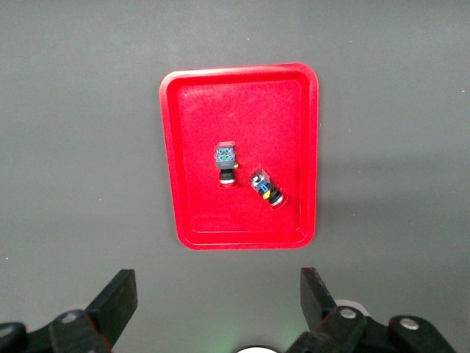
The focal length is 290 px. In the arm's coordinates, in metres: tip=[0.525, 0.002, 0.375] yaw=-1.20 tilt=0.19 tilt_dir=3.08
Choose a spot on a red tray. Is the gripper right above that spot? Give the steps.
Red tray: at (261, 108)
Going straight down, the gripper lands at: (247, 160)
Offset right in the image ≈ 0.027 m
Offset up in the image ≈ 0.095 m
Image right, in the arm's axes = (cos(yaw), sin(yaw)) = (cos(-1.20), sin(-1.20)) = (0.362, -0.932)
Image up, in the arm's axes = (-sin(yaw), cos(yaw)) = (0.932, 0.362)
Move = offset right × image right + offset up × image up = 0.027 × (0.362, -0.932) + 0.095 × (0.932, 0.362) = (0.098, 0.009) m
Goal = tip + move = (0.525, 0.002) + (0.098, 0.009) = (0.623, 0.011) m
Length of the move = √(0.098² + 0.009²) = 0.098 m
Lined up (within 0.02 m)? 0.098 ≥ 0.02, so no
